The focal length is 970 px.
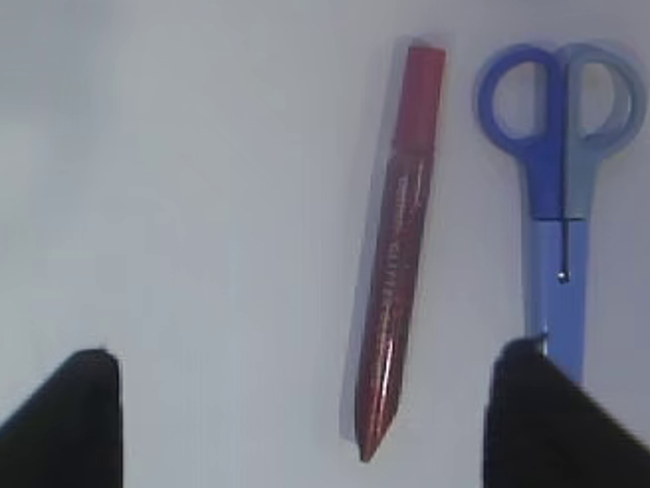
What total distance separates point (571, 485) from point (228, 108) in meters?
0.227

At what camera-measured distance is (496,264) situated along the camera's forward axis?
32.2cm

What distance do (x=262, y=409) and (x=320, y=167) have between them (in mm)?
79

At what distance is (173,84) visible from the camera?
0.299m

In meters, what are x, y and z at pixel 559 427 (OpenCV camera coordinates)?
(0.023, 0.018, 0.099)

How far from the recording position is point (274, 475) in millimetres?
319

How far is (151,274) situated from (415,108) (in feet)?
0.319

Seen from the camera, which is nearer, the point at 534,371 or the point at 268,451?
the point at 534,371

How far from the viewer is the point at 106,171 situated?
0.300m

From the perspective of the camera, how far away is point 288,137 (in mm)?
307

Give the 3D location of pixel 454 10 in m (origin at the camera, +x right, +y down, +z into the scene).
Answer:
(0.042, -0.075, 0.310)

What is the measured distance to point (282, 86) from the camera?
0.304 meters

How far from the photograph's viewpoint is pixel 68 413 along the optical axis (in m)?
0.100

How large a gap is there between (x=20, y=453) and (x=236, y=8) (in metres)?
0.227

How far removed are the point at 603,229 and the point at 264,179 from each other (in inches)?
4.45

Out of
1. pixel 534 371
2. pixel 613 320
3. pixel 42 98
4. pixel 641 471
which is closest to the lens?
pixel 641 471

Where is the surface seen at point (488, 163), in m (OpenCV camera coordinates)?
(0.053, -0.026, 0.318)

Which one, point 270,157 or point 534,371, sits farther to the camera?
point 270,157

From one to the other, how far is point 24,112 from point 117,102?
0.028m

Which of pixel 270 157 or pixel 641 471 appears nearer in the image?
pixel 641 471

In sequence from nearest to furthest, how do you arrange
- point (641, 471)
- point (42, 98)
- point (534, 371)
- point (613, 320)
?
point (641, 471), point (534, 371), point (42, 98), point (613, 320)

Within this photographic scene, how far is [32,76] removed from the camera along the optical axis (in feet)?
0.961

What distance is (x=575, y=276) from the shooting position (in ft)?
1.051
